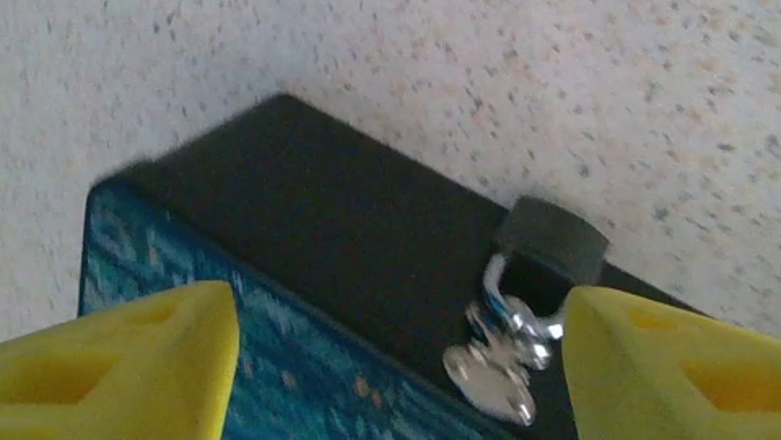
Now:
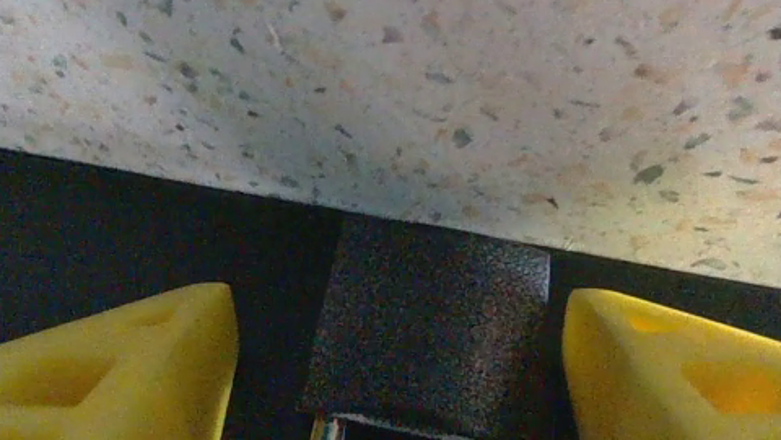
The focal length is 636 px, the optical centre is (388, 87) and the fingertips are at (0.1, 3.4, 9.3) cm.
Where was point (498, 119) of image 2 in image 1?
[604, 164]
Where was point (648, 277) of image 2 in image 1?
[646, 287]
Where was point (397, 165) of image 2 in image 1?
[546, 179]
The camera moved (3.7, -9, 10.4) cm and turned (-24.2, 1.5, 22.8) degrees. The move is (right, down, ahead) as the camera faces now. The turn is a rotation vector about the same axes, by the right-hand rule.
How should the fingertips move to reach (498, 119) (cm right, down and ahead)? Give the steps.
Match in image 1: (604, 164)
Lens distortion: small
With the camera's turn undone = (604, 164) rotated by (24.2, -1.5, -22.8) degrees = (558, -198)
Shift in y = -198 - 119 = -317 px
Pixels from centre = -198 - 87 = -285 px
Depth = (focal length * move down - pixels from centre * move ahead) / shift = (636 * (-9) - (-285) * 10.4) / (-317) = (-5724 - (-2964)) / (-317) = -2760 / (-317) = 8.7 cm
Right of the camera = (x - centre x) * depth / focal length = (498 - 388) * 8.7 / 636 = 1.5 cm
Down from the camera = (y - centre y) * depth / focal length = (119 - 87) * 8.7 / 636 = 0.4 cm
Offset = (right, down, depth) - fingertips = (1.5, 0.4, 8.7) - (0.1, 3.4, 9.3) = (1.4, -3.0, -0.6) cm
If I closed now, would that point be between the fingertips? no
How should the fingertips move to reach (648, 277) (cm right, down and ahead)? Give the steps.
Match in image 1: (646, 287)
Lens distortion: small
With the camera's turn undone = (646, 287) rotated by (24.2, -1.5, -22.8) degrees = (628, -92)
Shift in y = -92 - 277 = -369 px
Pixels from centre = -92 - 87 = -179 px
Depth = (focal length * move down - pixels from centre * move ahead) / shift = (636 * (-9) - (-179) * 10.4) / (-369) = (-5724 - (-1861.6)) / (-369) = -3862.4 / (-369) = 10.5 cm
Right of the camera = (x - centre x) * depth / focal length = (648 - 388) * 10.5 / 636 = 4.3 cm
Down from the camera = (y - centre y) * depth / focal length = (277 - 87) * 10.5 / 636 = 3.1 cm
Offset = (right, down, depth) - fingertips = (4.3, 3.1, 10.5) - (0.1, 3.4, 9.3) = (4.2, -0.3, 1.2) cm
If I closed now, would that point be between the fingertips? maybe
